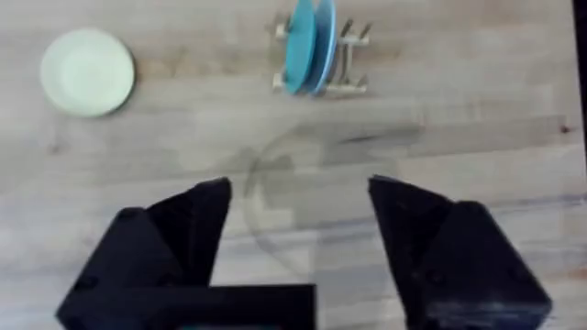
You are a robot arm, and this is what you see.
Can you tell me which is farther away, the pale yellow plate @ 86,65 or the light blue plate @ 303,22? The pale yellow plate.
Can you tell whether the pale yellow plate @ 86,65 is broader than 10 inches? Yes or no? no
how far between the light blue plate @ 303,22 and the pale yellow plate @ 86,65 291 millimetres or so.
